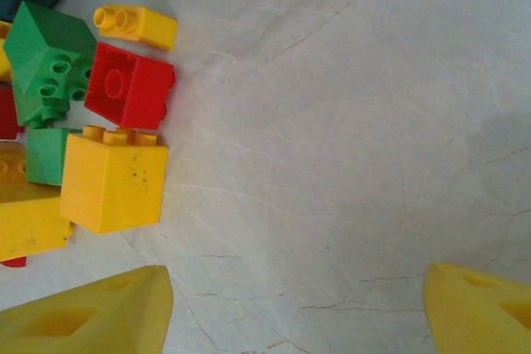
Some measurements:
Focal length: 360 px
If horizontal pixel positions are counted from the image's right edge, is the yellow block near (113, 178)'s value smaller or larger than the gripper's? larger
If the gripper pushed the yellow block near (113, 178) sideways away from itself, which way would the yellow block near (113, 178) slide, left or right, from the camera's view? left
Discarding the one that sits lower in the picture, which of the red block near (130, 86) or the yellow block near (113, 178) is kept? the red block
